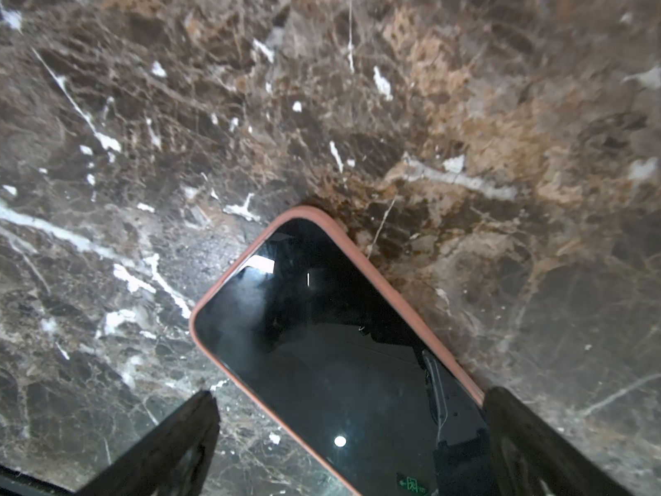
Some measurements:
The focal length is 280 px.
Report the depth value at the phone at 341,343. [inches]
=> 4.4 in.
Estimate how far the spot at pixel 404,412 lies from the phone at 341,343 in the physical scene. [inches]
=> 1.6 in.
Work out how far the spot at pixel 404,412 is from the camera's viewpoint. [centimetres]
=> 11.7 cm.
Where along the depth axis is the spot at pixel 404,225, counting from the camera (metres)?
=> 0.103 m.
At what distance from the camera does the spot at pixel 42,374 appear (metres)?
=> 0.152 m.
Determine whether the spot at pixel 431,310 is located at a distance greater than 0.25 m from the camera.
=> Nope.
